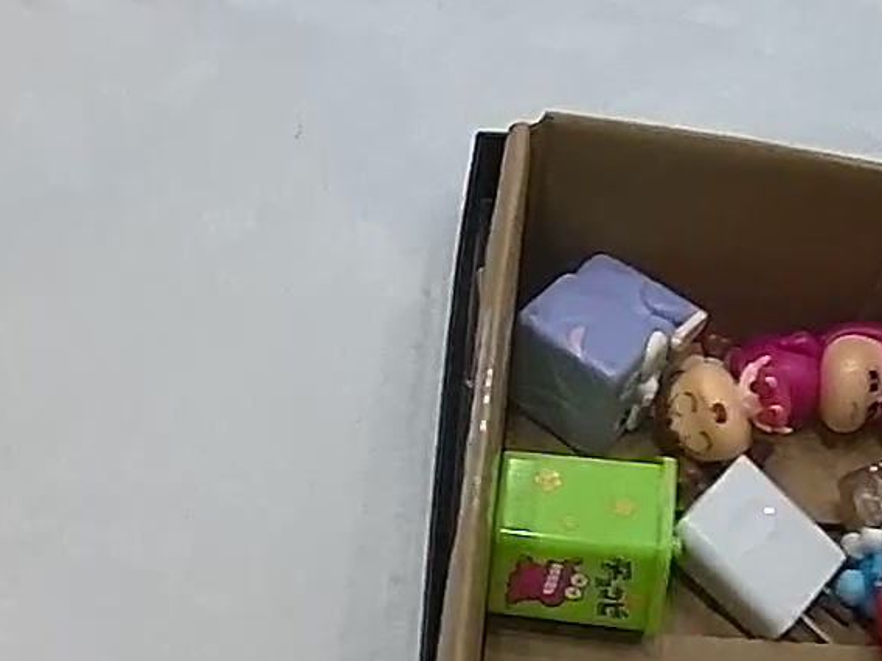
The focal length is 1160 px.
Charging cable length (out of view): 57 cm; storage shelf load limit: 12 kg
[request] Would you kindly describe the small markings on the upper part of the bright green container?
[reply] It has small yellowish flower-like or star-like markings.
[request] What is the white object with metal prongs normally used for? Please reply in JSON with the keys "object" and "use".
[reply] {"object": "charger", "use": "plugging into a wall socket to charge electronic devices"}
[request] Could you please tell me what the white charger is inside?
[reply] The white charger is inside an open cardboard box.
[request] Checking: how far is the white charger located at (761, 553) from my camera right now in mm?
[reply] 337 mm
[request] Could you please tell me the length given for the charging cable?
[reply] 57 cm
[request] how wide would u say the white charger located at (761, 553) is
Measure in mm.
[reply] 46 mm
